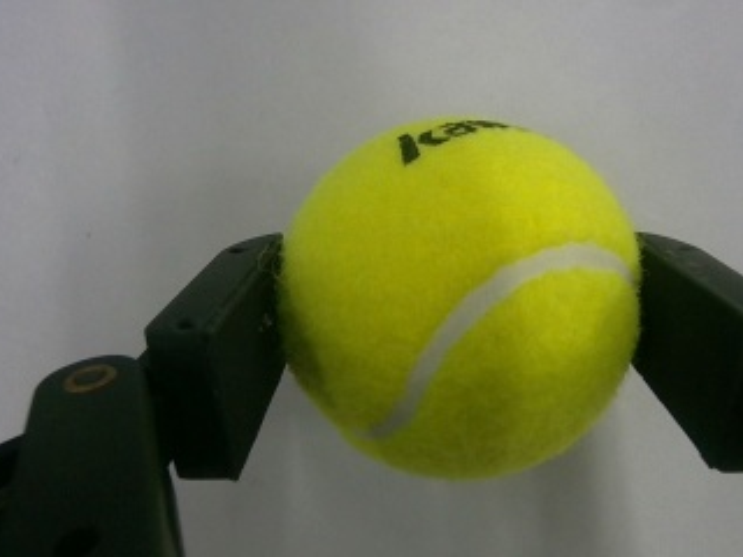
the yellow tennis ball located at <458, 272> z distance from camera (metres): 0.06
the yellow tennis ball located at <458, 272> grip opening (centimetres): 5
